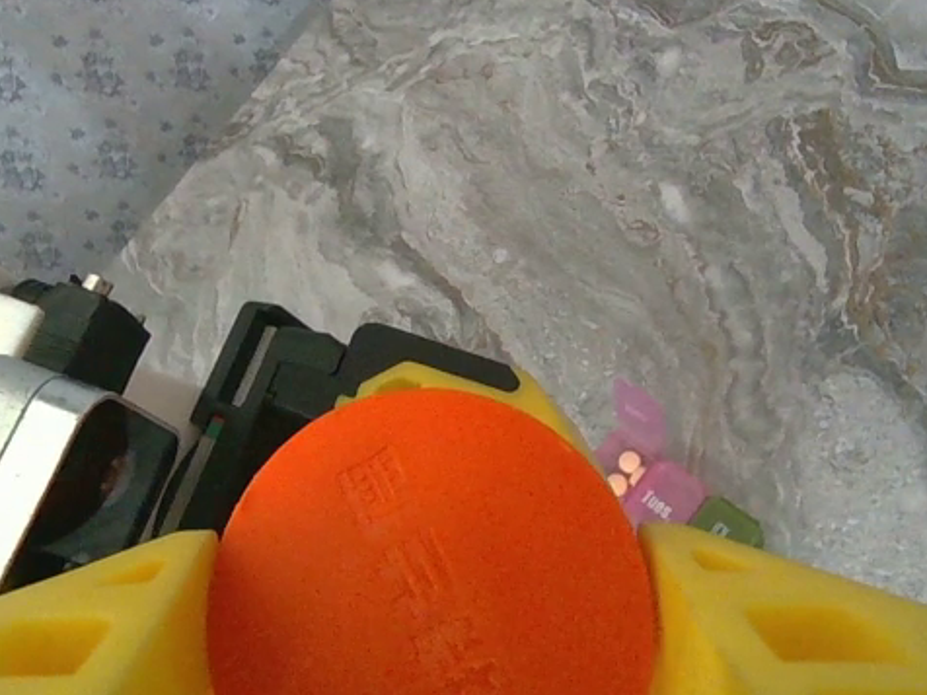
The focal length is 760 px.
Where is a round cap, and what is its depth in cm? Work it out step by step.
Position in the image: (433, 581)
Endpoints: (215, 566), (645, 566)
Size in pixels = 645 - 215 = 430 px
True size ≈ 4.7 cm
Depth = focal length × true size / size in pixels = 760 × 4.7 / 430 = 8.3 cm
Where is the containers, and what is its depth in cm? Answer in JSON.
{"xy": [674, 493], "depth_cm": 36.1}
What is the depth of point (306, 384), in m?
0.170
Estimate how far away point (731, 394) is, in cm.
39.0
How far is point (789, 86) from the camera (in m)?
0.452
